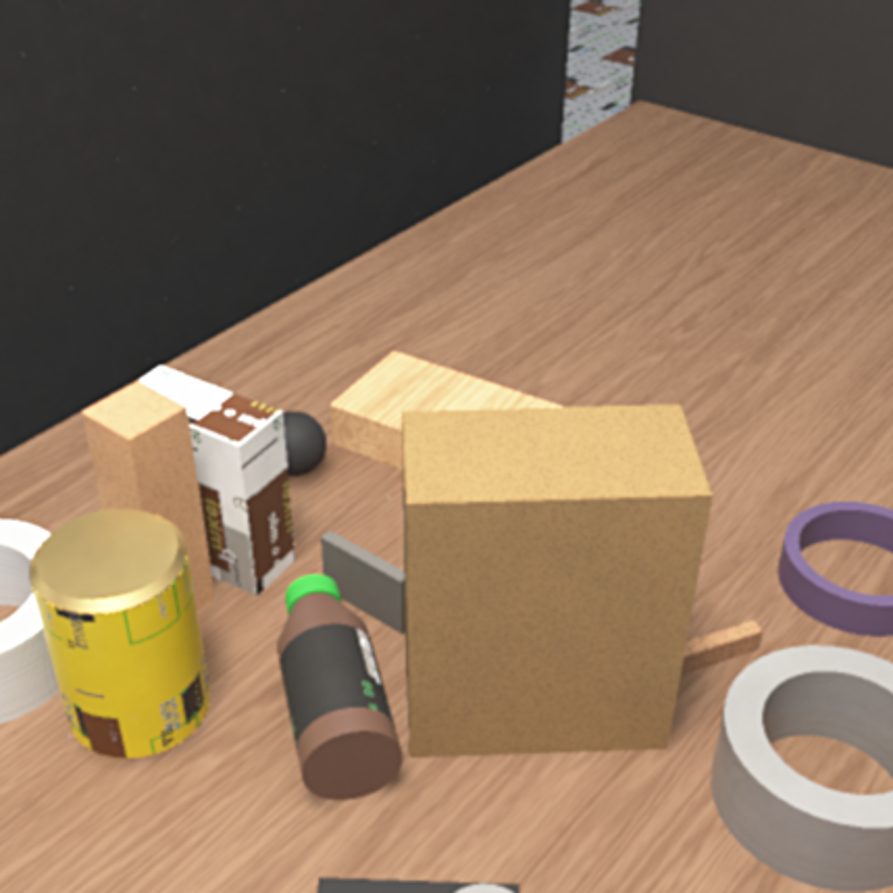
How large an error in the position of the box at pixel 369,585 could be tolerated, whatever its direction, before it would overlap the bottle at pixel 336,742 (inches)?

0.6

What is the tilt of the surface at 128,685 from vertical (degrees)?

0

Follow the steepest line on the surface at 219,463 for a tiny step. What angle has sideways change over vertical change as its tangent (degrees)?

0

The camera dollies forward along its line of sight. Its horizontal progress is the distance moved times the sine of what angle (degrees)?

54

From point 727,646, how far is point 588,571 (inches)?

6.2

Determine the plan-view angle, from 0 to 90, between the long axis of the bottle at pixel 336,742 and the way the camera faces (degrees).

14

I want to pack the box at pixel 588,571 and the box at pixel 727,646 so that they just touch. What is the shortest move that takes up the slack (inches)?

0.5

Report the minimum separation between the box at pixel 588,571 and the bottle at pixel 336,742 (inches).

0.3

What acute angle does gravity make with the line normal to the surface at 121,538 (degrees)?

0

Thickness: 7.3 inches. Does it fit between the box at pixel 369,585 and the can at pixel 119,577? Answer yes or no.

No.

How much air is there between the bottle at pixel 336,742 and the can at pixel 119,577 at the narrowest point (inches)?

1.5

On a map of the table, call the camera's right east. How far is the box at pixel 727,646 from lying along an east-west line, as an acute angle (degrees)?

23

